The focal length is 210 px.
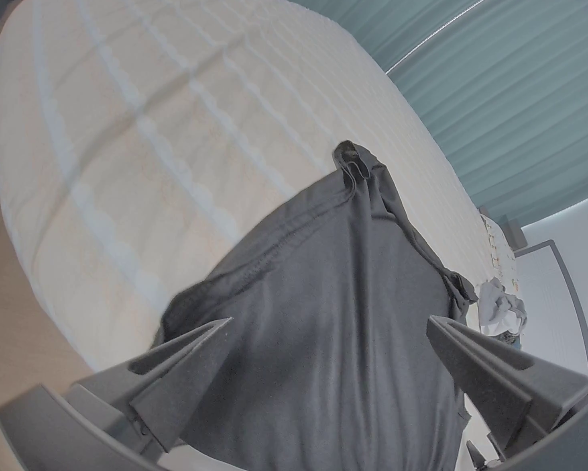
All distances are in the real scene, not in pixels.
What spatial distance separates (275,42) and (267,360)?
0.515 metres

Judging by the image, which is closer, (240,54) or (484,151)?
(240,54)

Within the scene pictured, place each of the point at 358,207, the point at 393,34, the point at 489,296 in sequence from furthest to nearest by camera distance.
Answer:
the point at 393,34 → the point at 489,296 → the point at 358,207

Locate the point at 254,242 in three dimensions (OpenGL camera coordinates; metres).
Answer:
(-0.033, -0.006, -0.176)

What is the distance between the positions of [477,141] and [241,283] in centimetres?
176.2

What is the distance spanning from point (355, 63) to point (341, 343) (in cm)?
85.6

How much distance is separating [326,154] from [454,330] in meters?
0.266

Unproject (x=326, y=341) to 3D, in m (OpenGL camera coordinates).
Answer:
(0.028, -0.098, -0.179)

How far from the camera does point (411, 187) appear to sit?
42.5 cm

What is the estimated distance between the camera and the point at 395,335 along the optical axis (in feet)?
0.755

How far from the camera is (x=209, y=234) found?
165 mm

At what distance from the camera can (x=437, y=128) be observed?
1.176m

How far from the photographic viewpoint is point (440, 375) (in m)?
0.259

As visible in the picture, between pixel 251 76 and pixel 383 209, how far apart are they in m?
0.277

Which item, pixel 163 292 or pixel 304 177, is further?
pixel 304 177

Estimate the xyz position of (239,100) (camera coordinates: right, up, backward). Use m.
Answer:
(-0.072, 0.161, -0.223)

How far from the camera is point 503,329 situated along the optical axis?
1.288 ft

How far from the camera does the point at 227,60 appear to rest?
0.230 meters

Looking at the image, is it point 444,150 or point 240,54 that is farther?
point 444,150

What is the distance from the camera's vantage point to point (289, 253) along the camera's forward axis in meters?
0.194

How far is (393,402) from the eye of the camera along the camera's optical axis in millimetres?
190

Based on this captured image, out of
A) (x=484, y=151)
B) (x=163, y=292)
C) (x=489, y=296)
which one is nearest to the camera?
(x=163, y=292)

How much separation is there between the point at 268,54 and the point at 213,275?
1.228 feet
